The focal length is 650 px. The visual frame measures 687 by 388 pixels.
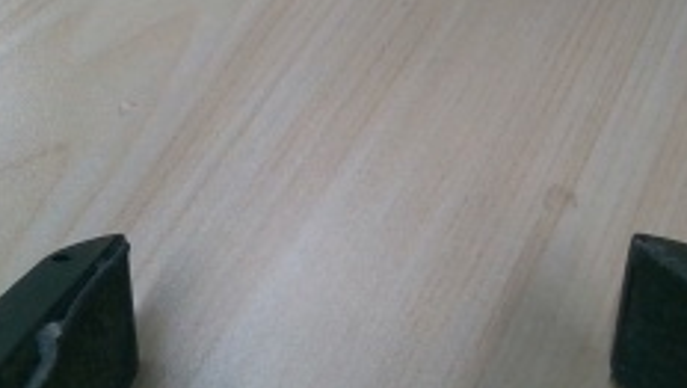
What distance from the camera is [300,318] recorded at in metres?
0.107

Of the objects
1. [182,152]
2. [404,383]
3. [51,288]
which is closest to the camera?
[51,288]

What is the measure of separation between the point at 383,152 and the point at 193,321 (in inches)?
1.89

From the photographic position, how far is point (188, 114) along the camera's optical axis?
0.129 metres

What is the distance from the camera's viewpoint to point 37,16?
0.142 meters

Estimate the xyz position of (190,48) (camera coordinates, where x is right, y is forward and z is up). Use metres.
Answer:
(-0.033, 0.138, 0.031)

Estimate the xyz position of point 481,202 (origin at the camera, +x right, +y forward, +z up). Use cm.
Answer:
(2.5, 12.0, -0.2)

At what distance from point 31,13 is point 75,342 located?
99 mm

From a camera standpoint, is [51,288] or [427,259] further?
[427,259]

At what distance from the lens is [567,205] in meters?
0.120

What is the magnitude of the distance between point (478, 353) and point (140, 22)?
0.327 feet

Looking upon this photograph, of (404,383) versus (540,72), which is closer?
(404,383)

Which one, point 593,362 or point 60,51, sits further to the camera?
point 60,51

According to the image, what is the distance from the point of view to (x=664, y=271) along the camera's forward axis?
0.252 ft

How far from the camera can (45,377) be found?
0.214ft

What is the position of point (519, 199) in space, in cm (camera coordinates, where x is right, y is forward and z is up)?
(3.2, 12.1, -0.1)

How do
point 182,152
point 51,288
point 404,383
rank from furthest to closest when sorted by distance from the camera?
point 182,152
point 404,383
point 51,288

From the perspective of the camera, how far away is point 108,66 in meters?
0.135

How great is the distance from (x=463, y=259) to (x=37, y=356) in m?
0.072

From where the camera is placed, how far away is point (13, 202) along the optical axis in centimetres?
11.6

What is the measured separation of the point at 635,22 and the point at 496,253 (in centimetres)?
7.0

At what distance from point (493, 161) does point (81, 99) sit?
83 mm

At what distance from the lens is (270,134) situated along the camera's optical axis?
12.7 cm
